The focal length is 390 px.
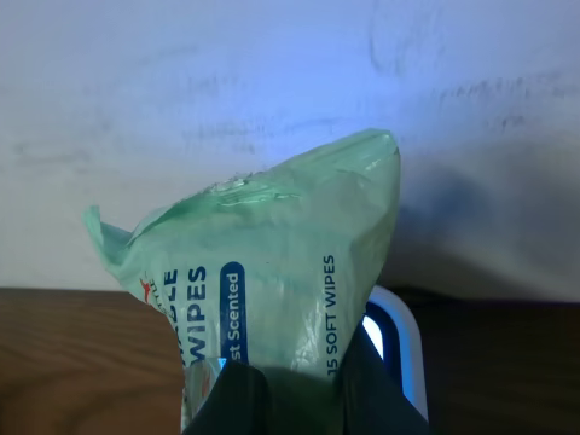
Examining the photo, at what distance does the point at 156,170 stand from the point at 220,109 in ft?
0.21

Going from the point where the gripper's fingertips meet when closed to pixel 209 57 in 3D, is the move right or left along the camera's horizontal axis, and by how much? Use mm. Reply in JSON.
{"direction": "left", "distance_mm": 31}

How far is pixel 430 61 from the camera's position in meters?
0.13

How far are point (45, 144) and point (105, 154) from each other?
0.04 meters

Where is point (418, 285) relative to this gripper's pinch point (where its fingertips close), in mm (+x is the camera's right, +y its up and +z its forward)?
(79, -8, 146)

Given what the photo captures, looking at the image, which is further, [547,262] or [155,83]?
[547,262]

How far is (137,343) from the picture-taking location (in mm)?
301

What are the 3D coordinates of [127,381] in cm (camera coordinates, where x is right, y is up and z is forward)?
(-11.7, -11.8, 28.1)

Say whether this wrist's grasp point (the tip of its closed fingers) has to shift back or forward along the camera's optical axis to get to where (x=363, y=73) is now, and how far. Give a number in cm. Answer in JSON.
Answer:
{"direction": "forward", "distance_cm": 4.6}

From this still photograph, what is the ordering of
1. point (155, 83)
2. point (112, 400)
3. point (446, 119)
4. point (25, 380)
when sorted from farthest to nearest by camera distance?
point (25, 380) > point (112, 400) > point (155, 83) > point (446, 119)

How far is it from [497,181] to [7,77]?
231 millimetres

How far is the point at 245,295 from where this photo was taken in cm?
7.8

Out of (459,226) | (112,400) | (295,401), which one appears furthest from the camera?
(112,400)

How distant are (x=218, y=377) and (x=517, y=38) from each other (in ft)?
0.42

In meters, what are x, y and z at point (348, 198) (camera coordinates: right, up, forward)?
(0.013, 0.004, 0.085)

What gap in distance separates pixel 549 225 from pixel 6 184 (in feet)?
1.05

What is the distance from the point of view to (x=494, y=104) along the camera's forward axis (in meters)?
0.14

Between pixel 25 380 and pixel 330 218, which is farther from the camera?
pixel 25 380

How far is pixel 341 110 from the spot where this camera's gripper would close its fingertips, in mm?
100

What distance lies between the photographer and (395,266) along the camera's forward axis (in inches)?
9.07

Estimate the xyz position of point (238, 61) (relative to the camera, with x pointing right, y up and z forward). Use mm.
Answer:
(-20, 60, 149)

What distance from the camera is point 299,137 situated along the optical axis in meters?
0.17

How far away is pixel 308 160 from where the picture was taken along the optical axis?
0.09 meters

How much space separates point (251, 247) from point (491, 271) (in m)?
0.18

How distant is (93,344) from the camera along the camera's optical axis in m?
0.32

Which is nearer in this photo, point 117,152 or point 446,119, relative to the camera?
point 446,119

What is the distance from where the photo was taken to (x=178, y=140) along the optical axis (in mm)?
190
